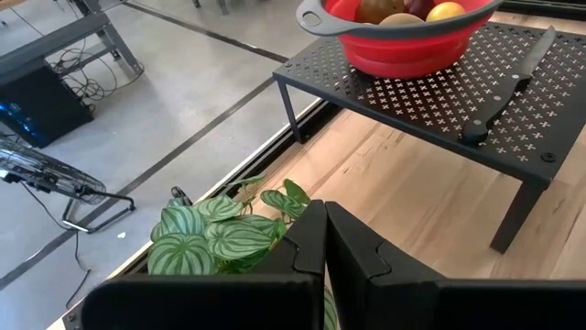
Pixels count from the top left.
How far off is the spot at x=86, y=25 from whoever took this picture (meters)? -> 2.524 m
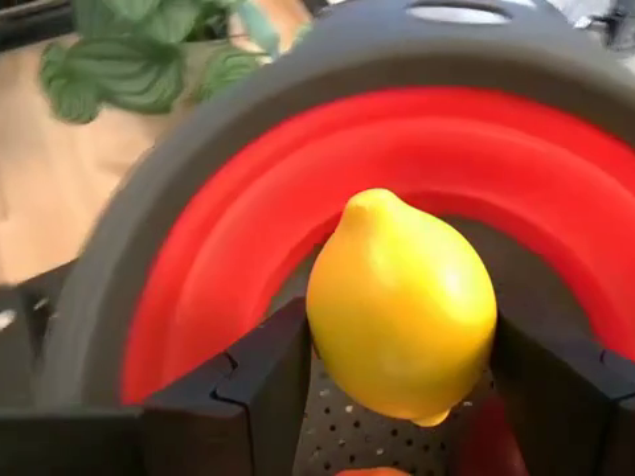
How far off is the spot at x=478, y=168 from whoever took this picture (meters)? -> 0.154 m
